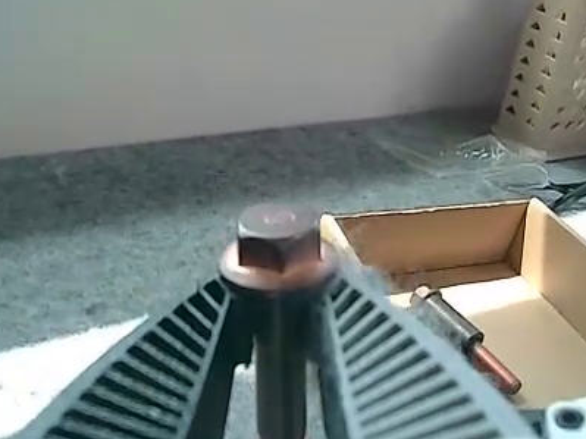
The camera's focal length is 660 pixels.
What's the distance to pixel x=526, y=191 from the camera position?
~0.538 m

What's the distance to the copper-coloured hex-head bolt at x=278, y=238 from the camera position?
~0.106 m

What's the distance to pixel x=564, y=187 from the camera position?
~0.539 m

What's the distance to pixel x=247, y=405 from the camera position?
~0.318 m

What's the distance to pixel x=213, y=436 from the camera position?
~0.103 m

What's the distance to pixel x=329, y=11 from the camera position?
~0.541 m

